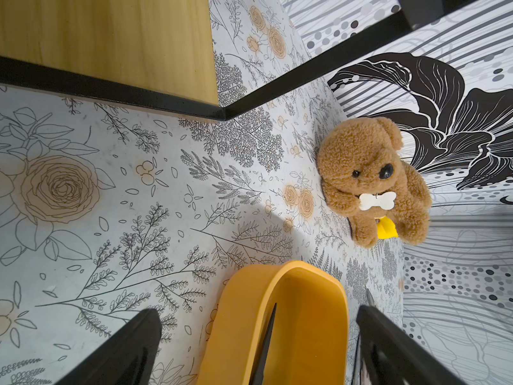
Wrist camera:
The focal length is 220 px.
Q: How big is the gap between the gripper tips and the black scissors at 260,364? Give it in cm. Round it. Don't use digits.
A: Seventeen centimetres.
